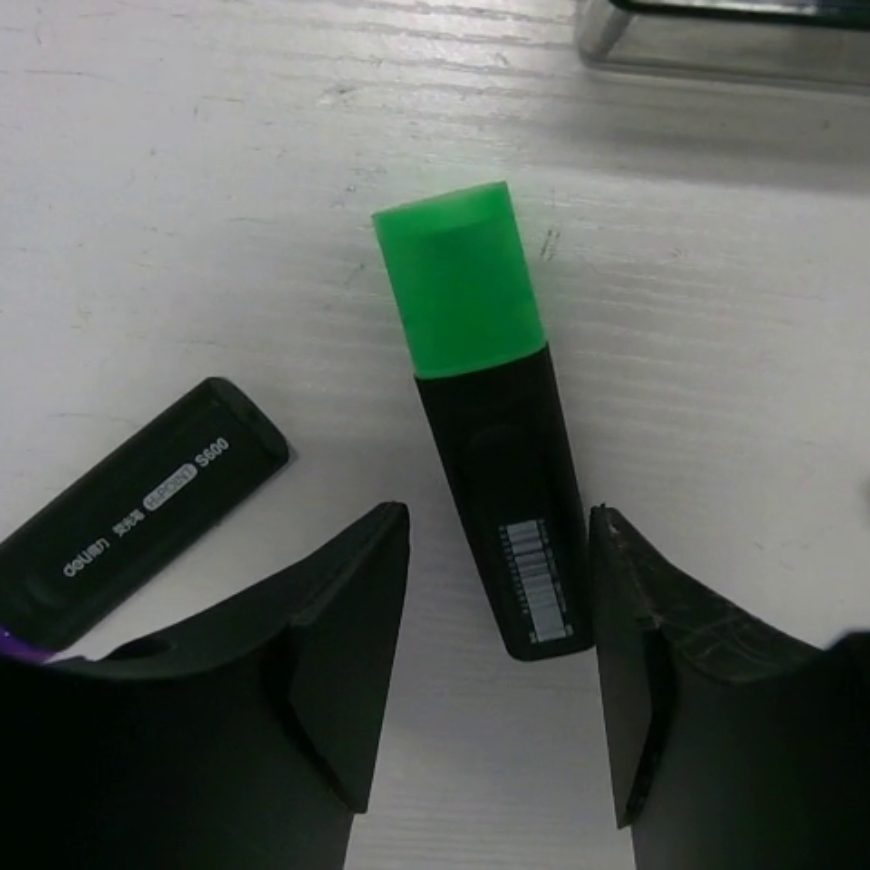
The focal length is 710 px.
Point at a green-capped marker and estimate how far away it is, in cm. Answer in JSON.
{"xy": [452, 249], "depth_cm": 12.8}
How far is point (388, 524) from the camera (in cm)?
13.2
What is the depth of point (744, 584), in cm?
17.2
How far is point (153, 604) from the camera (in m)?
0.171
